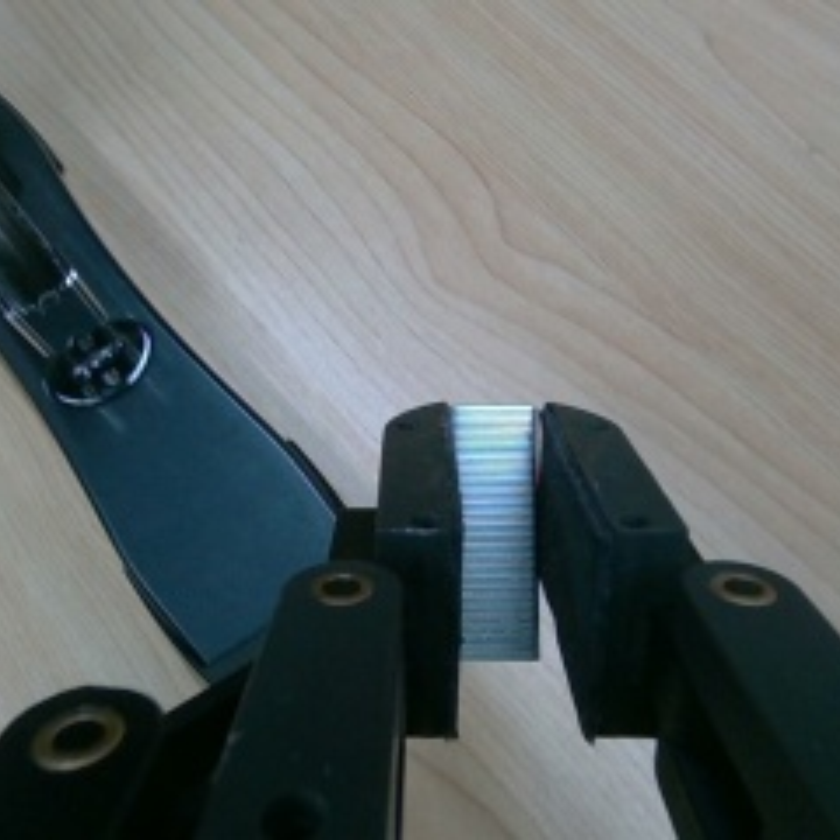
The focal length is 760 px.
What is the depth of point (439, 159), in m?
0.244
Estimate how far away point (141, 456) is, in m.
0.190
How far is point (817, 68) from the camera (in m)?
0.252
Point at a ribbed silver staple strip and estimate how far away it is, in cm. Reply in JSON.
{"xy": [488, 428], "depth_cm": 10.5}
